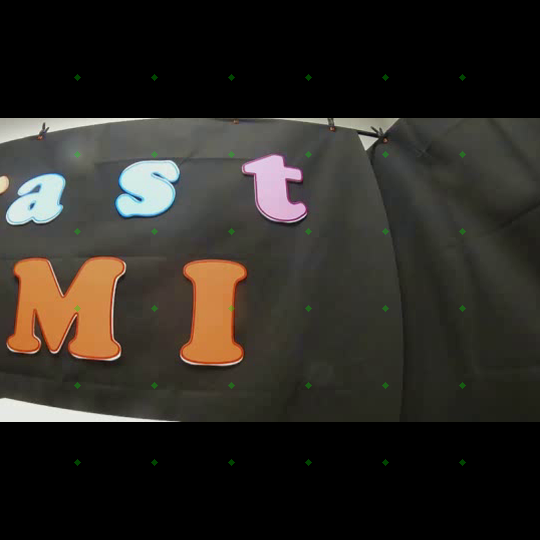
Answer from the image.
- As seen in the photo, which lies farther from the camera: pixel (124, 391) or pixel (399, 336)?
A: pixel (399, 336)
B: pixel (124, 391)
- A: pixel (399, 336)
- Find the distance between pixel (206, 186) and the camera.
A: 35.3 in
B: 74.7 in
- A: 35.3 in
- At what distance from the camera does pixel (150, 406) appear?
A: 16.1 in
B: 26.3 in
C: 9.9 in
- B: 26.3 in
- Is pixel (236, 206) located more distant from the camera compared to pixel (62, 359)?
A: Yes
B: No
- A: Yes
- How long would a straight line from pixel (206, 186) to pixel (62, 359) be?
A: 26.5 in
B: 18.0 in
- A: 26.5 in
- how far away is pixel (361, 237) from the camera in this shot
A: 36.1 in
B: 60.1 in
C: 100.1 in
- A: 36.1 in
